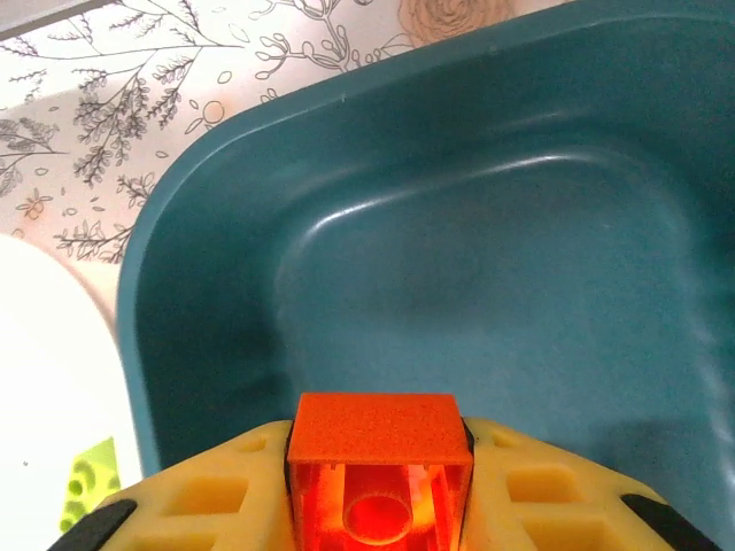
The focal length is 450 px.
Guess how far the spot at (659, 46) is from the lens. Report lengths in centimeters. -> 8.6 centimeters
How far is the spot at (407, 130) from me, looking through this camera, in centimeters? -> 11.5 centimeters
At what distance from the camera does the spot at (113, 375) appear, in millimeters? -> 183 millimeters
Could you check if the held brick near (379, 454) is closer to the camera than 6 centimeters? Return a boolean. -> false
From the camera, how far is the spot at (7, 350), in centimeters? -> 19.3 centimeters
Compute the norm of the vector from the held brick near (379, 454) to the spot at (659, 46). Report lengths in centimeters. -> 9.4 centimeters
